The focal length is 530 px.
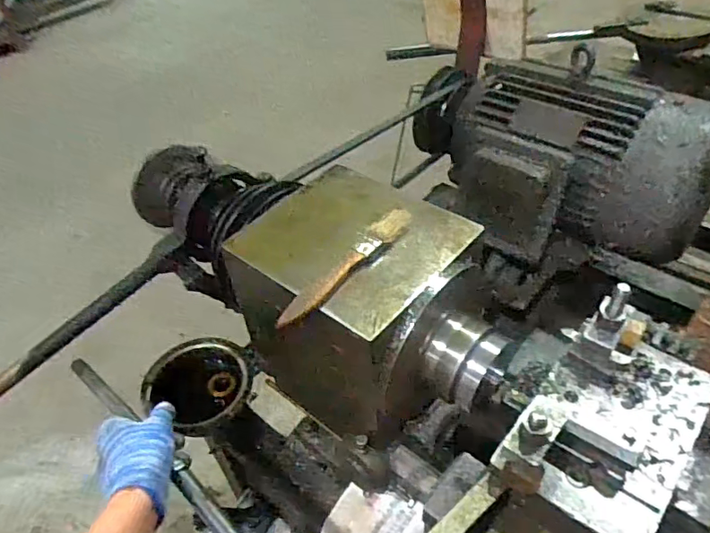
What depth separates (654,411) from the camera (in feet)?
1.417

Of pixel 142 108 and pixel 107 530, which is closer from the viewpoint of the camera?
pixel 107 530

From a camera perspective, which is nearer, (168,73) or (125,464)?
(125,464)

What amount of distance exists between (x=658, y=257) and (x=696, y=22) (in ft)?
2.701

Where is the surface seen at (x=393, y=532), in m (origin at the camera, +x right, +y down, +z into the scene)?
(0.039, 0.272, 0.547)

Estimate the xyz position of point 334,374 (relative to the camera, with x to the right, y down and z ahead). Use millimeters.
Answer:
(-23, 124, 610)

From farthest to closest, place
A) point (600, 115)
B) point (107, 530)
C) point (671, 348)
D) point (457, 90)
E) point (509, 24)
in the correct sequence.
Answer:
point (509, 24) → point (457, 90) → point (600, 115) → point (671, 348) → point (107, 530)

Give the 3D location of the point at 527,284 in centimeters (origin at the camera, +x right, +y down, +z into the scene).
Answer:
(21.8, 2.3, 67.9)

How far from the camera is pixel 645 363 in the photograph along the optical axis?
460mm

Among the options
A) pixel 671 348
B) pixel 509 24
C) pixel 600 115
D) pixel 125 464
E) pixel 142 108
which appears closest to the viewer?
pixel 125 464

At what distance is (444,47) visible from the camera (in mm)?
968

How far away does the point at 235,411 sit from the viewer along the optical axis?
0.647 m

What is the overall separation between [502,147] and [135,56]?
79.8 cm

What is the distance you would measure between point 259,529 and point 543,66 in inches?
25.90

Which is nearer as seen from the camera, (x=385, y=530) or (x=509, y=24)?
(x=385, y=530)

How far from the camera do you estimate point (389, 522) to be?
552 millimetres

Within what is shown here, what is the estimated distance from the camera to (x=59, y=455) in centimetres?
156.2

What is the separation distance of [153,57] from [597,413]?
41.42 inches

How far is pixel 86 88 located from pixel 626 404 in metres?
0.955

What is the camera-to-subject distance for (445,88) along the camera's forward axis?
0.763m

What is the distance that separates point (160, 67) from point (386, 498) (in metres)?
0.978

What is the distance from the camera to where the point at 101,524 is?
0.385 metres

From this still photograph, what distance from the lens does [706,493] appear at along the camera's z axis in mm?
434
